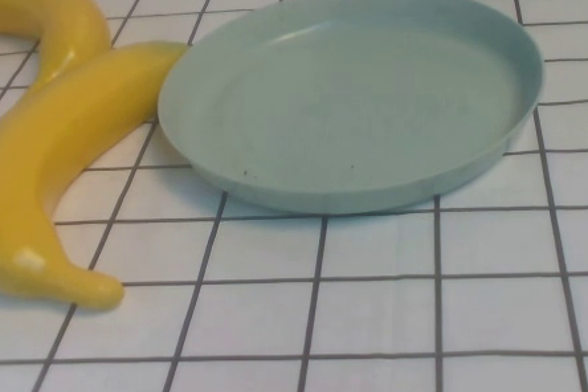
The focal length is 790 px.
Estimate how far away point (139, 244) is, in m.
0.34
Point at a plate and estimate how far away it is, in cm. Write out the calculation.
Position in the image: (359, 99)
Edges: (159, 110), (540, 91)
Size in pixels = √((540 - 159)² + (110 - 91)²) = 381 px
Real size ≈ 18.1 cm
Depth = focal length · real size / size in pixels = 790 · 18.1 / 381 = 37.5 cm
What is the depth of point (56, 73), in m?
0.41
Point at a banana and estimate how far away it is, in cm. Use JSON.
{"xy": [35, 150], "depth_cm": 34.0}
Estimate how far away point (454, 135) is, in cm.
37.6
